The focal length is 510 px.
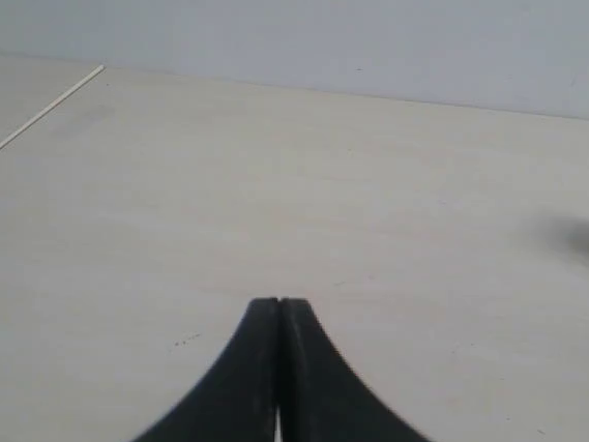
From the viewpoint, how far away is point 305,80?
64.2 cm

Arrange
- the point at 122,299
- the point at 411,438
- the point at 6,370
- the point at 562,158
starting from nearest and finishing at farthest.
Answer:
1. the point at 411,438
2. the point at 6,370
3. the point at 122,299
4. the point at 562,158

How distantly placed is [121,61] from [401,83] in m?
0.364

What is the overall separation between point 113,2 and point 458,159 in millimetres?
448

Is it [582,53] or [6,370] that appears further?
[582,53]

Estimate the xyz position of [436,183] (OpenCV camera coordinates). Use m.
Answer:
(0.135, -0.036, 0.492)

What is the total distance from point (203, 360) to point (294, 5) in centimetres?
43.3

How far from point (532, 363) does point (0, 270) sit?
366 millimetres

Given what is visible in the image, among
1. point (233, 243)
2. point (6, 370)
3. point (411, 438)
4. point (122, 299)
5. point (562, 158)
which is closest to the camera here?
point (411, 438)

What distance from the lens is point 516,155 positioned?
546 millimetres

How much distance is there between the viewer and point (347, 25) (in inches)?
23.26

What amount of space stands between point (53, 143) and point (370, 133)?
1.097 feet

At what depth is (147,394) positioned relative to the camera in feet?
0.969

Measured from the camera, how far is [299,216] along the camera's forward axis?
0.436 meters

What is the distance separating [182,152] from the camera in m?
0.509

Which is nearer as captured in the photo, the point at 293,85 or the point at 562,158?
the point at 562,158

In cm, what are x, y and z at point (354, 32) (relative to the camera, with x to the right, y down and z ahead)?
(7.0, -22.2, 59.5)

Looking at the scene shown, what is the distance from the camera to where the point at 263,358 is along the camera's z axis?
8.9 centimetres

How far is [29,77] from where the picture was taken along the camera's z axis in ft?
2.071

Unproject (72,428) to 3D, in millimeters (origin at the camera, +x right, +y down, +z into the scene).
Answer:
(-119, 111, 277)

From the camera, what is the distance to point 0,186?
44.5 centimetres

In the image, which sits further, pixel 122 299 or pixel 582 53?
pixel 582 53

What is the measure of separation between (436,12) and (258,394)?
1.898 feet
